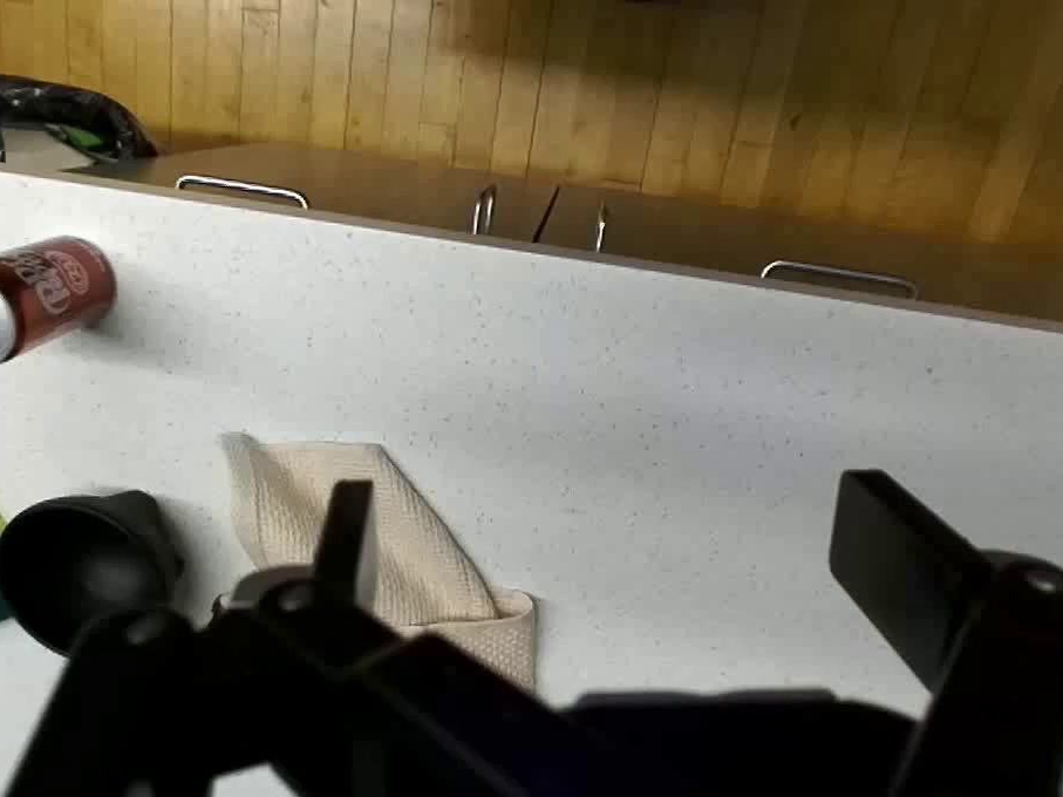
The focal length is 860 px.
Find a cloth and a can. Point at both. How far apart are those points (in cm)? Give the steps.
Cloth: at (434, 599), depth ≈ 58.2 cm
Can: at (7, 300), depth ≈ 45.7 cm
Difference in the image plane ≈ 29.1 cm
Depth difference = 58.2 - 45.7 = 12.5 cm
Distance = √(difference in the image plane² + depth difference²) = √(29.1² + 12.5²) = 31.7 cm
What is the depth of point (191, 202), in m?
0.522
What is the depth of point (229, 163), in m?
1.017
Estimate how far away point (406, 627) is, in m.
0.569
